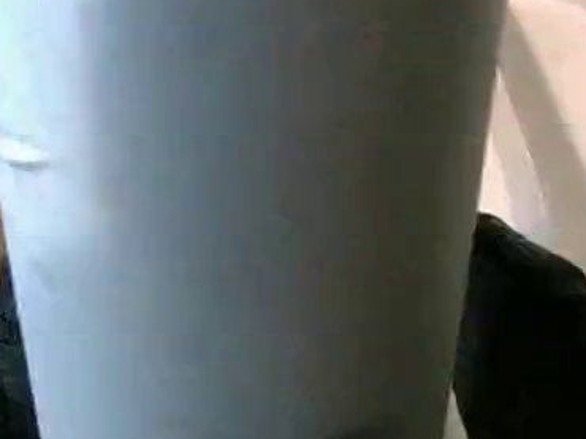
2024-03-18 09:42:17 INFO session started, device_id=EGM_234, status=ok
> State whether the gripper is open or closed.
Can't tell; no gripper is clearly visible.
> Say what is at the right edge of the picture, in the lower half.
A black, unidentified object
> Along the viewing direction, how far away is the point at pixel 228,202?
48 millimetres.
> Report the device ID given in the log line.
The device ID is EGM_234.
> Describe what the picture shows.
A smooth grey surface fills most of the blurry close-up view, with dark shapes at the lower edges and a pale, beige area at the upper right.
